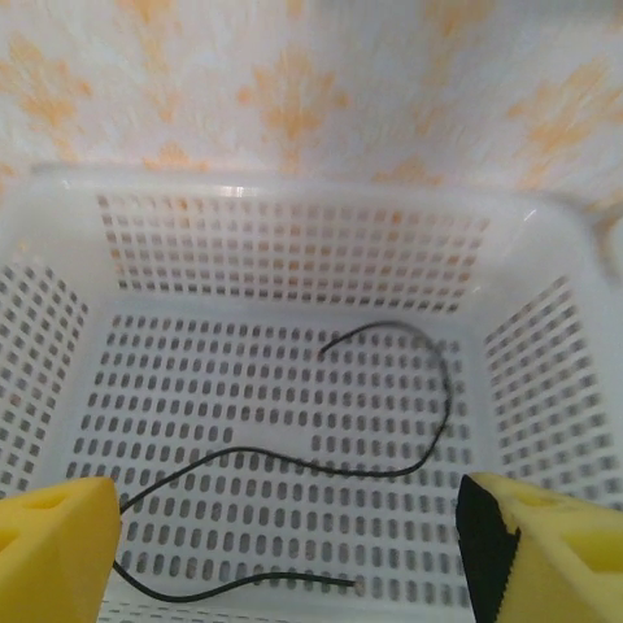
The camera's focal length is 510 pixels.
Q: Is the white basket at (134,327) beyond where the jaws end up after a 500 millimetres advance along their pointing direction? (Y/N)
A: N
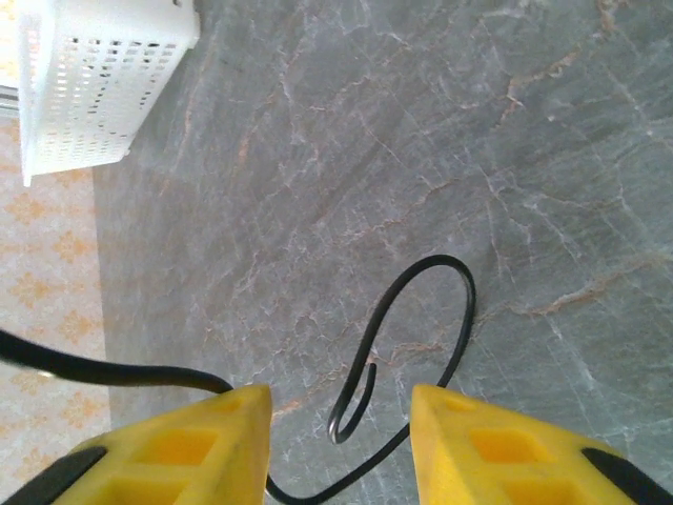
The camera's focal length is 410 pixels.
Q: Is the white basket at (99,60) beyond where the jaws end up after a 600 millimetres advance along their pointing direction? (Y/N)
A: N
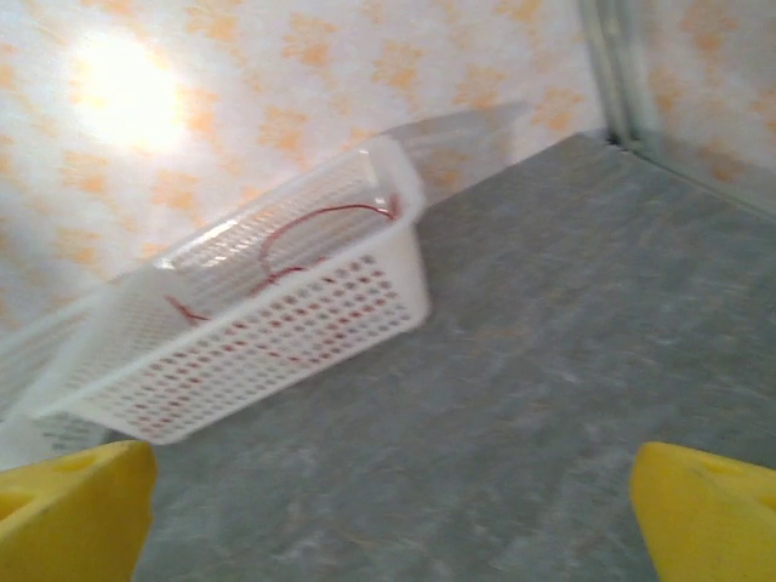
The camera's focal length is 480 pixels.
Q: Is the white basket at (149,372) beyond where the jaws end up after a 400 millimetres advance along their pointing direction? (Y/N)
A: N
